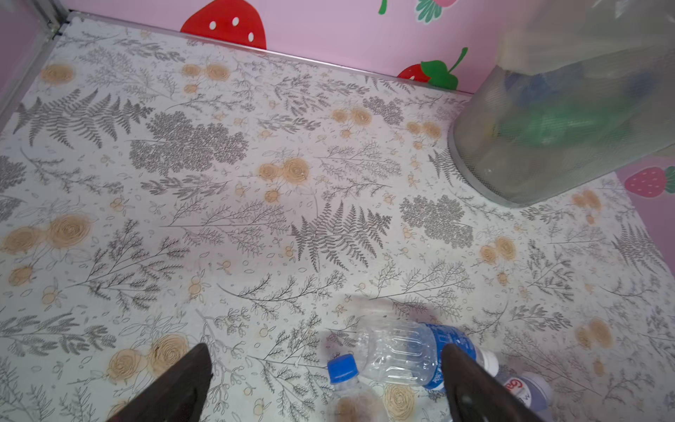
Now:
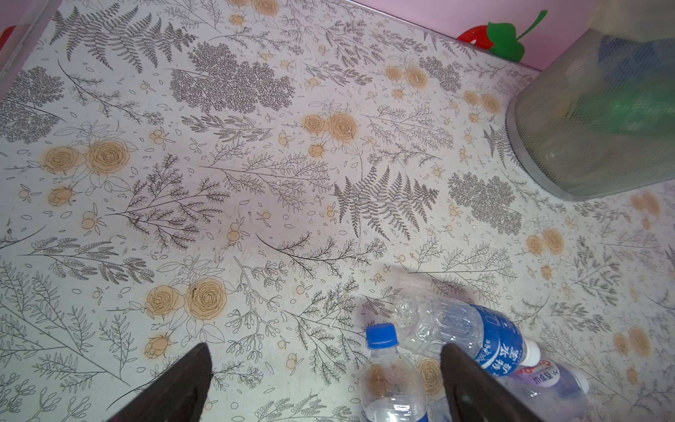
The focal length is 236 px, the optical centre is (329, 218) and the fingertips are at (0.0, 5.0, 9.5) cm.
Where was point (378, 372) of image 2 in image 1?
[346, 405]
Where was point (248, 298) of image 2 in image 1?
[211, 349]
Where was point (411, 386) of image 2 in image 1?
[379, 415]
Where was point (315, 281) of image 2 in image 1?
[278, 322]
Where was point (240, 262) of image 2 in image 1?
[202, 314]
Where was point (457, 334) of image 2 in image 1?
[411, 358]
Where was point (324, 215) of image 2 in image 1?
[283, 255]
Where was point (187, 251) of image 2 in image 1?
[149, 311]
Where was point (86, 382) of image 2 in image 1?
out of view
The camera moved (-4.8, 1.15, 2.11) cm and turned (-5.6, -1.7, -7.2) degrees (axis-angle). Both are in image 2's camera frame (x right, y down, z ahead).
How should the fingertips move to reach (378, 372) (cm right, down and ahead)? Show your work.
In image 1: (346, 405)
Lens distortion: small
Without the rotation = (346, 405) rotated by (5.6, 1.7, 7.2) degrees = (331, 371)
Disparity in x = 331 - 378 = -47 px
Pixels from centre = 331 - 329 = 2 px
Depth = (focal length * move right - pixels from centre * move ahead) / disparity = (236 * (-4.8) - 2 * 2.11) / (-47) = (-1132.8 - 4.22) / (-47) = -1137.02 / (-47) = 24.2 cm
Right of the camera ≈ 5.0 cm
Down from the camera ≈ 14.7 cm
Offset = (right, down, depth) - fingertips = (5.0, 14.7, 24.2) - (0.0, 5.0, 9.5) = (5.0, 9.7, 14.7) cm
Would the fingertips close on that exact spot? no
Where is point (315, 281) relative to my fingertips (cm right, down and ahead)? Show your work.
In image 1: (278, 322)
Lens distortion: small
Without the rotation = (278, 322) rotated by (5.6, 1.7, 7.2) degrees = (276, 289)
Disparity in x = 276 - 315 = -39 px
Pixels from centre = 276 - 329 = -53 px
Depth = (focal length * move right - pixels from centre * move ahead) / disparity = (236 * (-4.8) - (-53) * 2.11) / (-39) = (-1132.8 - (-111.83)) / (-39) = -1020.97 / (-39) = 26.2 cm
Right of the camera ≈ -1.6 cm
Down from the camera ≈ 6.5 cm
Offset = (right, down, depth) - fingertips = (-1.6, 6.5, 26.2) - (0.0, 5.0, 9.5) = (-1.6, 1.5, 16.7) cm
Would the fingertips close on that exact spot? no
